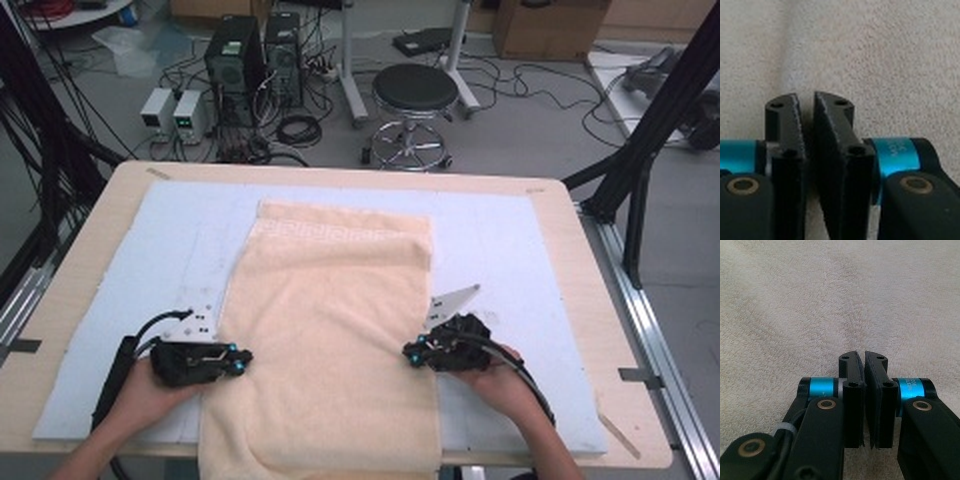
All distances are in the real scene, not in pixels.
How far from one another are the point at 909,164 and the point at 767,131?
0.133 ft

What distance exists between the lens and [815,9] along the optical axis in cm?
15.7

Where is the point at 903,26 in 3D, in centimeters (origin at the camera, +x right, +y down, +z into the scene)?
(2.4, -3.7, 15.6)

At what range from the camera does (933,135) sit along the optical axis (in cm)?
14.8

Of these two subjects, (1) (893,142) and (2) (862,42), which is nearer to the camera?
(1) (893,142)

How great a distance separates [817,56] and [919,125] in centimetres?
4.7

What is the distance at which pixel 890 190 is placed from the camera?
74mm

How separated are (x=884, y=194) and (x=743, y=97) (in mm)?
94

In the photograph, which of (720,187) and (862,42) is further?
(862,42)

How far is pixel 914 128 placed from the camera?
0.487ft

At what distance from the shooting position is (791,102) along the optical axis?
114 millimetres

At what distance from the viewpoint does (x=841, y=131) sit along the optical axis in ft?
0.299

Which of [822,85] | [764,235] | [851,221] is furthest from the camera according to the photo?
[822,85]

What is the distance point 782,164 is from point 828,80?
0.248 ft

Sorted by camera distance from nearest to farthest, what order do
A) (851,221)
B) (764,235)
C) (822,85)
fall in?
(764,235)
(851,221)
(822,85)

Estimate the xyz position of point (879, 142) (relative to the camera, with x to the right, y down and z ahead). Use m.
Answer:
(0.009, 0.005, 0.093)

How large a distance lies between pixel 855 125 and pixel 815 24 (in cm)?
4.4

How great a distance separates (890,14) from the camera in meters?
0.157

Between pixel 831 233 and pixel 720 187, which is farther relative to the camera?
pixel 831 233

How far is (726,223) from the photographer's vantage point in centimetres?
6.0

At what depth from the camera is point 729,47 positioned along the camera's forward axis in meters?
0.157

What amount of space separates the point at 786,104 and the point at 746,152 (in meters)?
0.028

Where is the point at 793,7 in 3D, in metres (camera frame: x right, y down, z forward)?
(-0.020, -0.048, 0.159)
